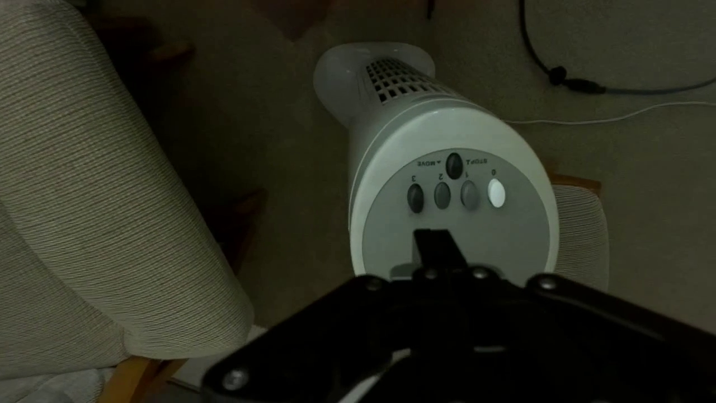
Prompt: Would you say pixel (221, 184) or pixel (1, 188) is farther from the camera?
Response: pixel (221, 184)

Prompt: 70 centimeters: is pixel (672, 261) farther than that from the camera? Answer yes or no.
Response: Yes.

Prompt: Distance of pixel (65, 332) from the lens? Give it in centimeters. Roughly is fine.
Response: 65

Prompt: Compute the norm of the vector from pixel (672, 261) to pixel (142, 225). Give it in centimeters. Roughly is fine.
Response: 133

Prompt: From the camera's point of view, is pixel (142, 225) or pixel (492, 259) farther away?
Response: pixel (142, 225)

